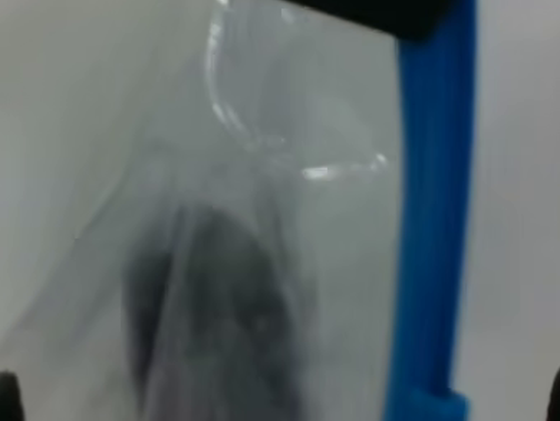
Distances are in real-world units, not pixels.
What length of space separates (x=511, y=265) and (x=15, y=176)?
7.10 inches

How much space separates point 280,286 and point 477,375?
5.7 centimetres

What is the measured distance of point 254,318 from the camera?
233mm

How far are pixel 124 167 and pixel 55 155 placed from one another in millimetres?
34

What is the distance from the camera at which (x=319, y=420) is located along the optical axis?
21.5 cm

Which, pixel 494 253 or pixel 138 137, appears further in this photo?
pixel 138 137

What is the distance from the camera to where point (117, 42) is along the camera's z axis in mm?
297

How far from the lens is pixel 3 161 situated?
0.311 m

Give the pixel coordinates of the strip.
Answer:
[432, 302]

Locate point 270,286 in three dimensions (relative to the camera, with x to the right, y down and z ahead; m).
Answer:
(-0.003, 0.020, 0.233)

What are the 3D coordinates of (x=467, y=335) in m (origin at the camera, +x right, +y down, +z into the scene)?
(0.044, 0.029, 0.204)

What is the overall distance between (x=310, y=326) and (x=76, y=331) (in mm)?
84

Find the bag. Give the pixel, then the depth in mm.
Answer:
[216,286], 242 mm

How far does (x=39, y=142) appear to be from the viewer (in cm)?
30.5

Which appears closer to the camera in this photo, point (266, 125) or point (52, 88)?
point (266, 125)

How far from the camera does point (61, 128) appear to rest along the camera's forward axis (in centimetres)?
30.1

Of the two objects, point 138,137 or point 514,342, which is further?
point 138,137

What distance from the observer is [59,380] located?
265mm

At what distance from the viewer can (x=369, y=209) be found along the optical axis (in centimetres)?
22.4
